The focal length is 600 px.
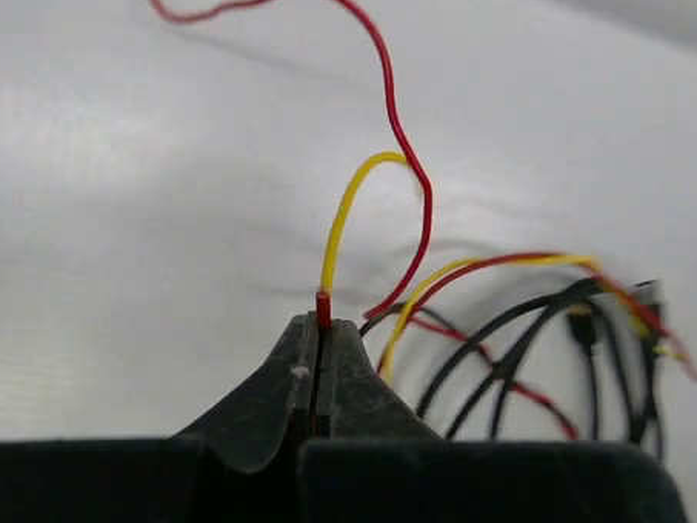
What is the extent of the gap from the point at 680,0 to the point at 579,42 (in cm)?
6.6

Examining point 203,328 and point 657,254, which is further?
point 657,254

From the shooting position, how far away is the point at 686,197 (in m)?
0.337

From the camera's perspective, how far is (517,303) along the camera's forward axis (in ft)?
1.044

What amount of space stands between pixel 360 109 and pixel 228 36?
0.067m

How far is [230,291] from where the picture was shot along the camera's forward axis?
10.93 inches

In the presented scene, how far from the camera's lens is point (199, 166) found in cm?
26.6

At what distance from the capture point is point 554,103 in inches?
12.09

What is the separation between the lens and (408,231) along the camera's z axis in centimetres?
29.6

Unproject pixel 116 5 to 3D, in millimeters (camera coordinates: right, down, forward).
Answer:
(-96, -106, 247)

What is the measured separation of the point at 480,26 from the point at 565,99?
2.32 inches

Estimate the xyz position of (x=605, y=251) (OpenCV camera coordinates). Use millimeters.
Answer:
(140, -5, 328)

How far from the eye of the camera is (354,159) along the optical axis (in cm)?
28.4

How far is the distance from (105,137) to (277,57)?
0.270ft

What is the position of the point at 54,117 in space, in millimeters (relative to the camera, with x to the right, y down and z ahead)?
(-122, -59, 248)

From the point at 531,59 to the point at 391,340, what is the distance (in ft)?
0.516

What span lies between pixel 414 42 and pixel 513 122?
64 mm

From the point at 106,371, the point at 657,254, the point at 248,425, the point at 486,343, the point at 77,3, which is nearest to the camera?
the point at 248,425

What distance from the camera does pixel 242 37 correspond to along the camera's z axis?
0.263 m

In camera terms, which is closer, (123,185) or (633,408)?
(123,185)

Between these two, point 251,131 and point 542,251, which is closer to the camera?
point 251,131

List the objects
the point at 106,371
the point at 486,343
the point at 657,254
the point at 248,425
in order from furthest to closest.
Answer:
the point at 657,254, the point at 486,343, the point at 106,371, the point at 248,425

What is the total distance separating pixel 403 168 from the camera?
11.45 inches
